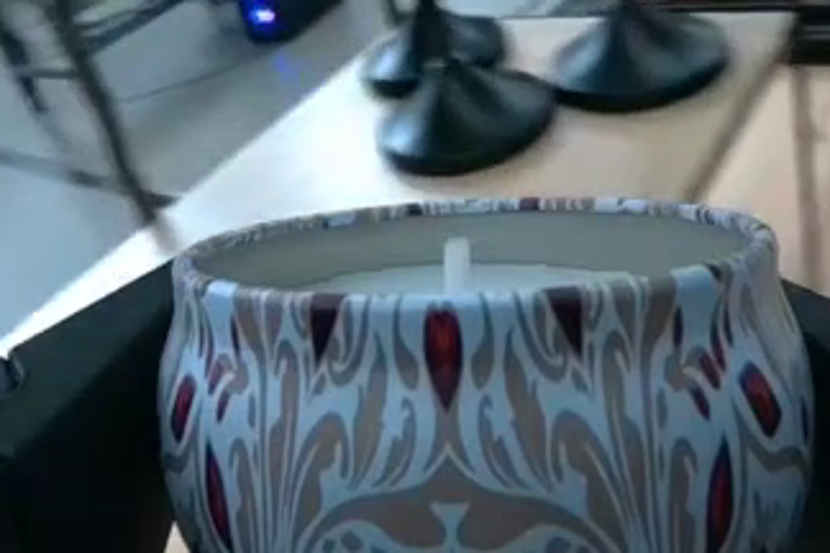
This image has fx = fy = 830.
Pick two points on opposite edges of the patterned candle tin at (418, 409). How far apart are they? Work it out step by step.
Actual size: about 6.0 cm
Opposite edges: (157, 409), (813, 409)
Apparent size = 813 - 157 = 656 px
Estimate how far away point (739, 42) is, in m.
0.32
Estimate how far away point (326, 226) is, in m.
0.11
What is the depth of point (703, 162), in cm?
26.1
